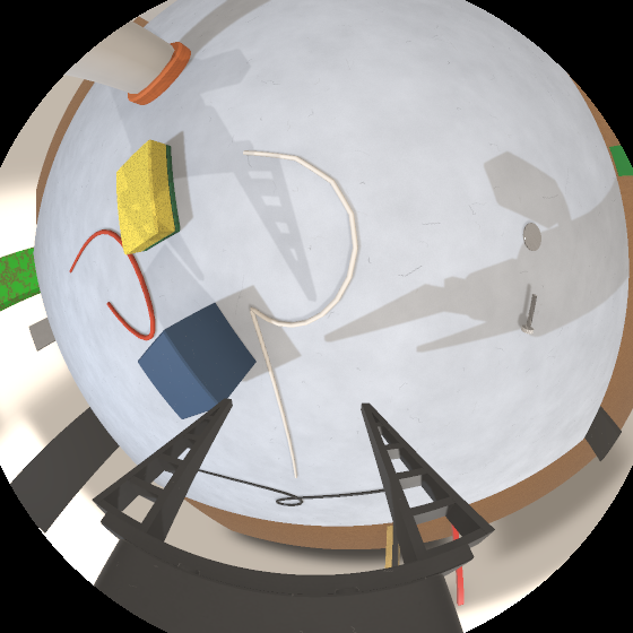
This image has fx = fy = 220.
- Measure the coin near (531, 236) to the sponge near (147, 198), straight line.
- 29.6 centimetres
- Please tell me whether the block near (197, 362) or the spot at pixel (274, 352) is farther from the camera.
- the spot at pixel (274, 352)
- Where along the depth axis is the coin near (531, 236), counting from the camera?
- 9.8 centimetres
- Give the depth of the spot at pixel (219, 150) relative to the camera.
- 12.2 centimetres
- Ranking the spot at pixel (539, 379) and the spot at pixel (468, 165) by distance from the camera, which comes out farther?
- the spot at pixel (539, 379)
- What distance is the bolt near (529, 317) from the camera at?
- 11.4 centimetres
